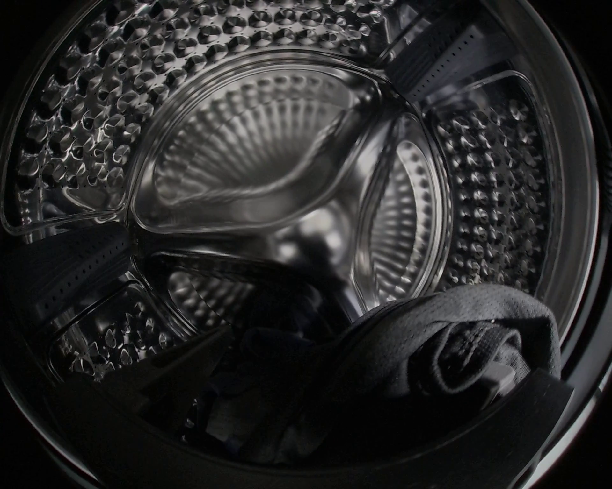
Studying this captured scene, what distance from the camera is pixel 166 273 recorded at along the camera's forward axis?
0.188m

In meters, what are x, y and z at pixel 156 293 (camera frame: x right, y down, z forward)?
(-0.212, 0.069, 0.183)

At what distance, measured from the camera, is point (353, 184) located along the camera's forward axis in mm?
182

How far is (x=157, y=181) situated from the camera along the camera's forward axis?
0.164 metres

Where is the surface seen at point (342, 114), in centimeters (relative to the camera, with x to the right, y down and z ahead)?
(4.8, -16.7, 17.6)

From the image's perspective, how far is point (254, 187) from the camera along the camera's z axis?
0.172 m

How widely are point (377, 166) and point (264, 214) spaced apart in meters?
0.148

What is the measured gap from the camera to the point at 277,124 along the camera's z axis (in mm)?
167

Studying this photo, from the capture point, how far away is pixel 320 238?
0.604ft

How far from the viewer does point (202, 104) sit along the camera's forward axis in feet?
0.465

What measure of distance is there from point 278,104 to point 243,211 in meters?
0.139

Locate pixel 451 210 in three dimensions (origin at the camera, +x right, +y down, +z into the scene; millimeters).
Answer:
(243, -57, 217)

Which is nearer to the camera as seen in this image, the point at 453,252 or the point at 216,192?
the point at 216,192

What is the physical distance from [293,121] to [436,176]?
23.9 cm

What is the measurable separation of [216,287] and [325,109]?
0.281 meters

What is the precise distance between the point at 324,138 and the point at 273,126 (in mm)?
62

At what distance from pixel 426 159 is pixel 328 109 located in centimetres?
17.3

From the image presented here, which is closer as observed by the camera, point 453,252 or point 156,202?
point 156,202

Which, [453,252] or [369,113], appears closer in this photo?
[369,113]

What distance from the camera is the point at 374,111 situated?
174mm

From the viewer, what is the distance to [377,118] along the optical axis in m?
0.176
